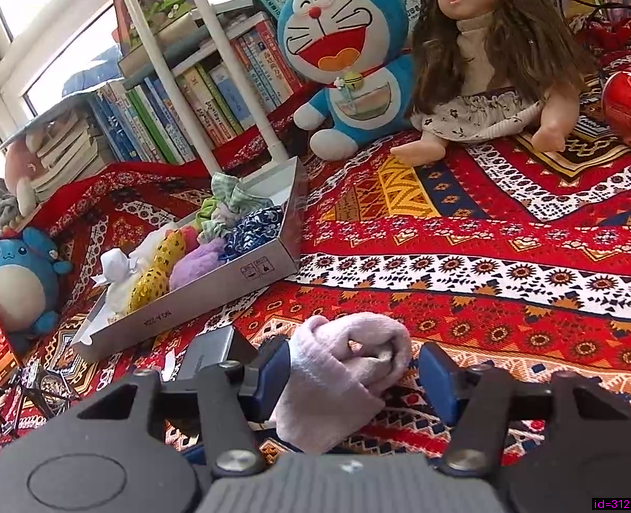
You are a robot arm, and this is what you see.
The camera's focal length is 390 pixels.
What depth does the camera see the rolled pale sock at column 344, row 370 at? 6.5 inches
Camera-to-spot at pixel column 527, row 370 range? 6.1 inches
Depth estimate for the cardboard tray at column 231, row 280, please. 13.1 inches
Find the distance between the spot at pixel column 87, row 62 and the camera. 29.4 inches
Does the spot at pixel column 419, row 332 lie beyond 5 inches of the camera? yes
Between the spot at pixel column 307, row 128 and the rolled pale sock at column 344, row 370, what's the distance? 17.2 inches
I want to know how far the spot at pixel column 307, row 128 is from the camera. 21.2 inches
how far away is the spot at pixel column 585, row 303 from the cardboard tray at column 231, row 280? 10.5 inches
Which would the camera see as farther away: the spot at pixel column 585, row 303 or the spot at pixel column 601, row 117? the spot at pixel column 601, row 117
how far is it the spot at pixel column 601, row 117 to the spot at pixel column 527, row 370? 11.2 inches
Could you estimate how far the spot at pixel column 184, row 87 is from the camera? 23.5 inches
